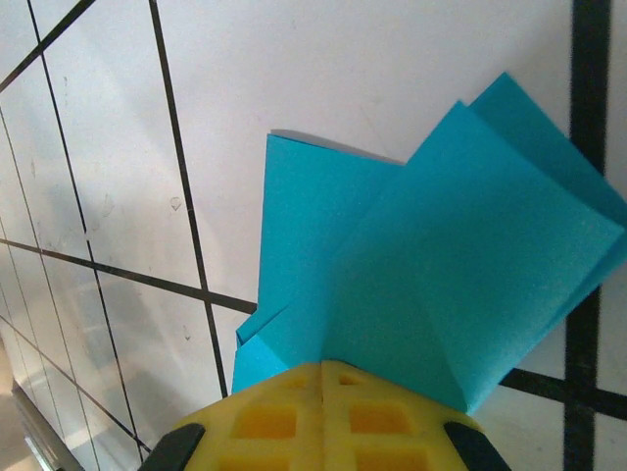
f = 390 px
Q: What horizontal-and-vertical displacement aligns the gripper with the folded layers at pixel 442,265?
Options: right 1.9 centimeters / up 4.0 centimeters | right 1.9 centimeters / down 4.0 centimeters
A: right 1.9 centimeters / up 4.0 centimeters
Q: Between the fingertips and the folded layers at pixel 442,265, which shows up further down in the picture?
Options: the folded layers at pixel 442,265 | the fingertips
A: the fingertips
